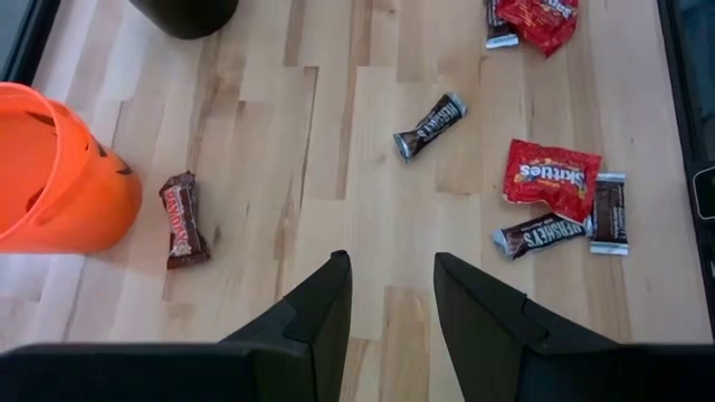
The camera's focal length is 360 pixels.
If the black cup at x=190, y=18's image x-coordinate (increasing rightward) were mistakenly reported using the red packet at x=552, y=172's, would the value be too large or too small?
too large

For the red packet at x=552, y=172 to have a smaller x coordinate than the black cup, which way must the x-axis increase across the image: right or left?
left

Scanning sideways across the image, starting from which edge, left or right, would the orange bucket at x=70, y=200 turn up later?
right

If the robot collected items in top-down order as shown in the photo, which of the red packet at x=552, y=172 or the black cup would be collected later?
the red packet

